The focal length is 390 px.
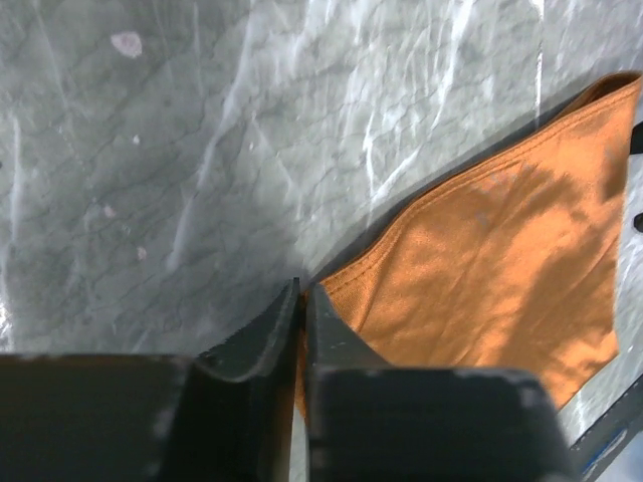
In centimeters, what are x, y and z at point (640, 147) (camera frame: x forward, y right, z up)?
(23.1, 19.0, 5.7)

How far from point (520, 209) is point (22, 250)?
0.700ft

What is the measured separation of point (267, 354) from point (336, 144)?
0.09 m

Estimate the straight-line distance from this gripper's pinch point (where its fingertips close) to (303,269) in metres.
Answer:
0.01

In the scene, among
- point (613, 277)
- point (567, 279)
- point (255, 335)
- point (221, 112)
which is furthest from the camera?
point (613, 277)

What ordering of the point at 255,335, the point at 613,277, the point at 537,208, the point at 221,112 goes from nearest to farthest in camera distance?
the point at 255,335 < the point at 221,112 < the point at 537,208 < the point at 613,277

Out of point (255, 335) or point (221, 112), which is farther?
point (221, 112)

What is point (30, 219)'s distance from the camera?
0.10 meters

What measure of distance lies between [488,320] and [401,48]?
6.30 inches

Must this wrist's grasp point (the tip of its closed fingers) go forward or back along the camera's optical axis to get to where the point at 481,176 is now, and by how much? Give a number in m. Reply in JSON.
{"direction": "forward", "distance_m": 0.035}

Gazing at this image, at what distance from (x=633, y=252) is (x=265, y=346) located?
366 mm

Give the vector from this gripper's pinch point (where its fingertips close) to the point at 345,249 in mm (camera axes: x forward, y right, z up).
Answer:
(15, 16, 15)

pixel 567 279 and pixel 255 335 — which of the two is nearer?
pixel 255 335

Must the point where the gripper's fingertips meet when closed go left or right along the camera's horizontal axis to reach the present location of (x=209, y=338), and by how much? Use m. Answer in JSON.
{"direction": "left", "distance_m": 0.035}

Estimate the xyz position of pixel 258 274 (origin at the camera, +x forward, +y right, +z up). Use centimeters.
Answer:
(14.7, -2.3, -1.2)

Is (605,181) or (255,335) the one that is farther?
(605,181)

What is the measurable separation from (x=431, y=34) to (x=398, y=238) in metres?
0.08

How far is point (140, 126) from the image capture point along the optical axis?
11.1 cm

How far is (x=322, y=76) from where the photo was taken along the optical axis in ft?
0.44

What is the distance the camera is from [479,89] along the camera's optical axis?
0.576ft

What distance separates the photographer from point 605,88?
21.8 cm

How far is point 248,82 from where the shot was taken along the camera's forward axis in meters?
0.12

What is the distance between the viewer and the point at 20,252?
0.11 meters

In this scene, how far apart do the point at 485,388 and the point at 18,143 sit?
11.8 cm

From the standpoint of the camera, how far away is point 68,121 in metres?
0.10

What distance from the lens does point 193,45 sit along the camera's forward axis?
0.11 meters

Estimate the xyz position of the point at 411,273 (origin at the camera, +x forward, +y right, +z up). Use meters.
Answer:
(0.185, 0.043, -0.014)
